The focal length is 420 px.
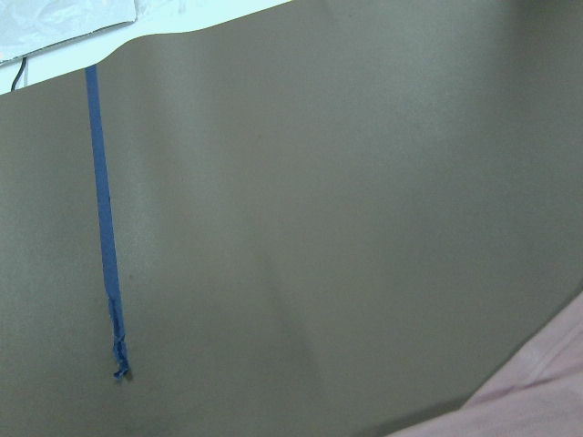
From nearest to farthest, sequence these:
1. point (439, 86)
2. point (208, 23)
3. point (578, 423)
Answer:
1. point (578, 423)
2. point (439, 86)
3. point (208, 23)

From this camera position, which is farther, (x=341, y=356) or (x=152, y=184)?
(x=152, y=184)

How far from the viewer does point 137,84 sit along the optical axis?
33.9 cm

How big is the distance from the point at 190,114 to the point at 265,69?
0.218 ft

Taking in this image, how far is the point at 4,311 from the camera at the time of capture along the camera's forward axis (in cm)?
28.6

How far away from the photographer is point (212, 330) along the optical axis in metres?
0.261

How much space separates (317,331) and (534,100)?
0.692 ft

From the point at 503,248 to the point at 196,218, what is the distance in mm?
196

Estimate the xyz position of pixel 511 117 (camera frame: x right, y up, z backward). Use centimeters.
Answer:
(14.6, 6.9, -28.2)

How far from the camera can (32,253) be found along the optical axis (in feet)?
0.979

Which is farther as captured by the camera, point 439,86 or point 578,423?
point 439,86

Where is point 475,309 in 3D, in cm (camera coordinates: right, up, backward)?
(10.6, -5.1, -24.3)

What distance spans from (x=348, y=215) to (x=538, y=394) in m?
0.144

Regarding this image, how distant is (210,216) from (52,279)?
0.383 ft

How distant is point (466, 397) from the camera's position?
0.229 metres

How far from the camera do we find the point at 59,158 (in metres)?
0.324

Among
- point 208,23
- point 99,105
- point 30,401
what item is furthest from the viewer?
point 208,23

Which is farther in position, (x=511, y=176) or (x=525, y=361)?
(x=511, y=176)

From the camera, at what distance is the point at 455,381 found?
232mm

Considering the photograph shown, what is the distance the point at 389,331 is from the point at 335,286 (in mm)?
41

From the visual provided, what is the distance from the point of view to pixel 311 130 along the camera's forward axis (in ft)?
0.986

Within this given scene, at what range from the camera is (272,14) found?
34.4 centimetres

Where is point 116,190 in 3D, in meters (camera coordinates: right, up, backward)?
(-0.127, 0.022, -0.307)
